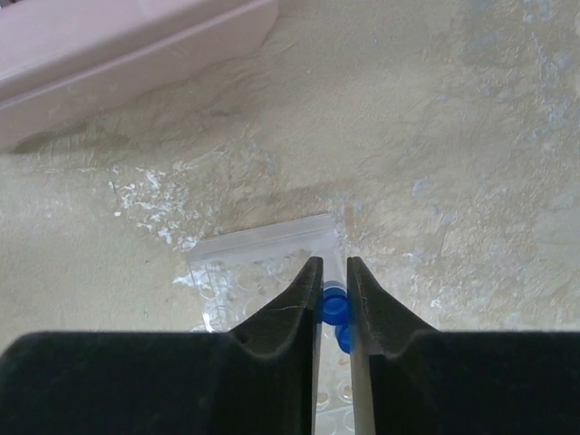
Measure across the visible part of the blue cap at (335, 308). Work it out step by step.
Actual span ≈ 1.4 cm
Edges: (335, 286), (335, 325)
Span in the image = 325 - 286 = 39 px
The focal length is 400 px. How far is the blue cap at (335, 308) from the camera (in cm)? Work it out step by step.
Depth = focal length · actual span / span in the image = 400 · 1.4 / 39 = 14.4 cm
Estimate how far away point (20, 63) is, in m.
0.072
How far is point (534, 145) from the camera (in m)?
0.236
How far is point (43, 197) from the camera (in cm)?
21.2
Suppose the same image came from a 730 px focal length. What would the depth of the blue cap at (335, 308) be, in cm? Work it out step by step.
Depth = focal length · actual span / span in the image = 730 · 1.4 / 39 = 26.2 cm
